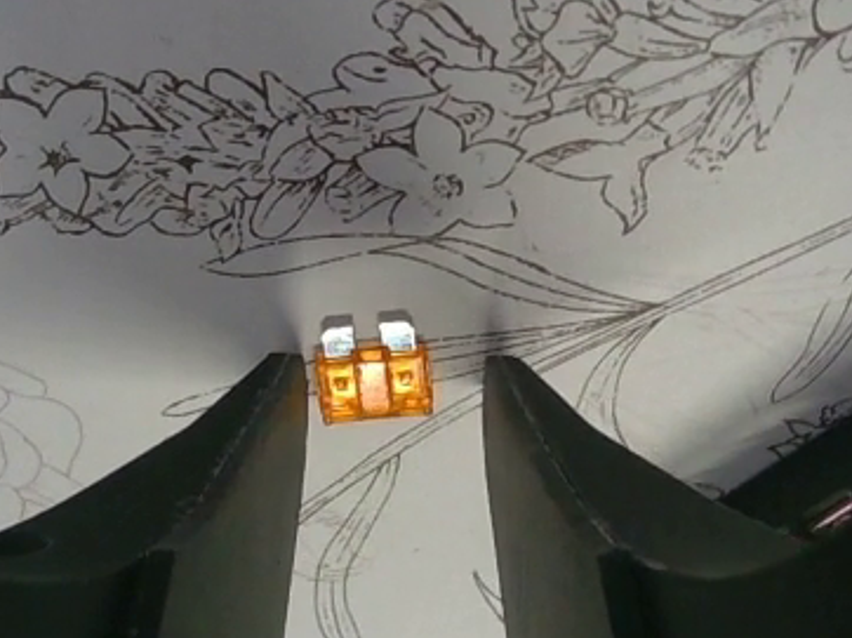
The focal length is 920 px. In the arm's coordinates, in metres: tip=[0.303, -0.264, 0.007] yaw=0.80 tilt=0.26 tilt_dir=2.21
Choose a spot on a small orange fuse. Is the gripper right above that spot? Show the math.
Small orange fuse: at (370, 380)
Going straight down, the gripper lands at: (362, 370)
Gap right in the image: about 0.001 m
Gap up in the image: about 0.001 m
Image right, in the arm's axes = (cos(yaw), sin(yaw)) = (cos(0.80), sin(0.80)) = (0.697, 0.717)
Image up, in the arm's axes = (-sin(yaw), cos(yaw)) = (-0.717, 0.697)
Move = gap right * image right + gap up * image up = 0.001 * (0.697, 0.717) + 0.001 * (-0.717, 0.697) = (0.000, 0.001) m
Goal = tip + move = (0.303, -0.264) + (0.000, 0.001) = (0.303, -0.263) m
Length of the move = sqrt(0.000^2 + 0.001^2) = 0.001 m
Lined up (within 0.02 m)? 0.001 < 0.02, so yes
